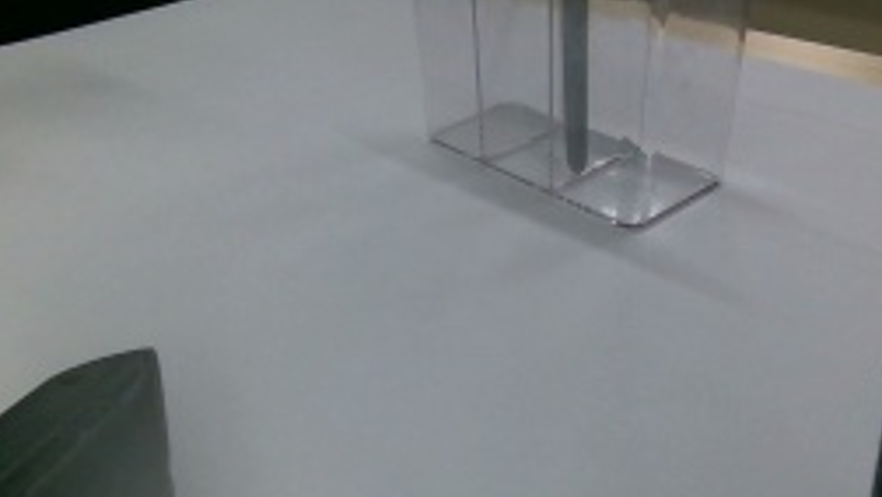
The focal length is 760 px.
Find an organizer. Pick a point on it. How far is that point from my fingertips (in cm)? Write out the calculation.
Where the fingertips would meet: pixel (513, 372), depth ≈ 11.2 cm
Organizer: pixel (582, 33), depth ≈ 25.4 cm
Ahead = object depth - fingertip depth = 25.4 - 11.2 = 14.2 cm
Right of the fingertips ≈ 3.4 cm
Down from the fingertips ≈ -10.5 cm
Total distance = sqrt(ahead^2 + right^2 + down^2) = sqrt(14.2^2 + 3.4^2 + (-10.5)^2) = 18.0 cm
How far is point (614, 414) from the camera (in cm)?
20.7
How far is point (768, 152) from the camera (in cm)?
32.3
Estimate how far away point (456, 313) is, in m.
0.249
